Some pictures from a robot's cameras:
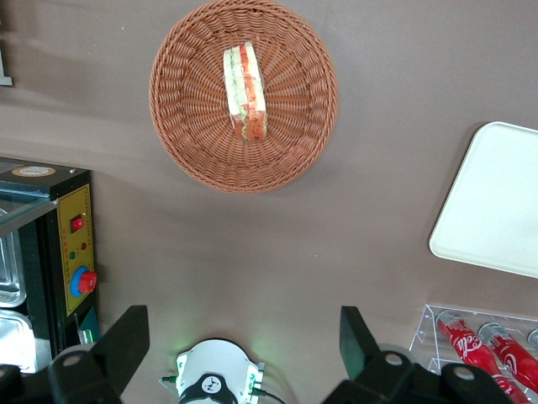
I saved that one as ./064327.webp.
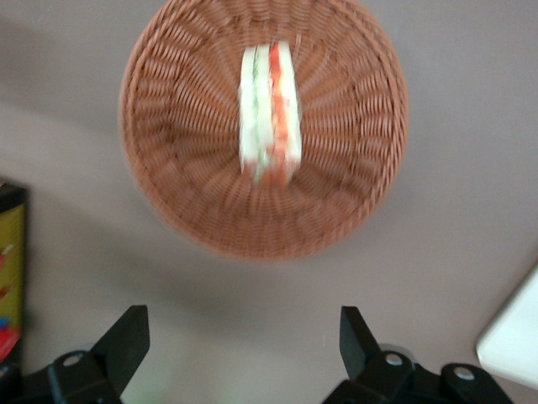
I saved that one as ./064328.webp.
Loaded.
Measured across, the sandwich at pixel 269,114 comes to 0.05 m.
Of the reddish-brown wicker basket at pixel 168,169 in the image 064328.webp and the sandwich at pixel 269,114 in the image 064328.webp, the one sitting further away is the reddish-brown wicker basket.
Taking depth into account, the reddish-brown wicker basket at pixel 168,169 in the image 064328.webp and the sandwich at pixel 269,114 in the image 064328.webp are 0.16 m apart.
